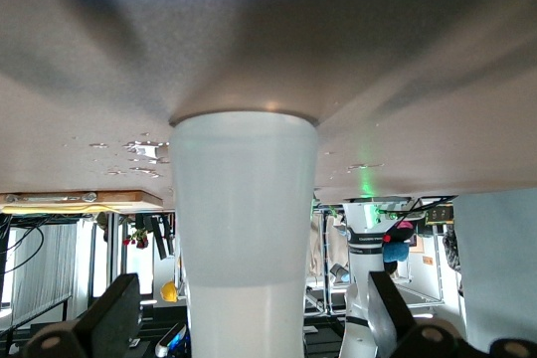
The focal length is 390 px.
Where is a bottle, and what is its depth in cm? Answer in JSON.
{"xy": [245, 224], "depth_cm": 15.4}
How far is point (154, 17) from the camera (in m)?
0.081
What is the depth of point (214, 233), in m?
0.157
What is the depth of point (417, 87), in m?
0.133
